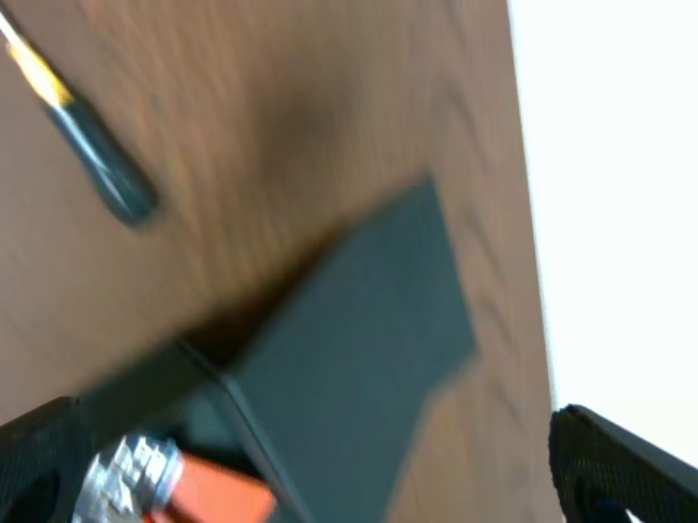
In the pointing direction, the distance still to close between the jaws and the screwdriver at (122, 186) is 17 centimeters.
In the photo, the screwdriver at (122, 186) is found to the left of the gripper.
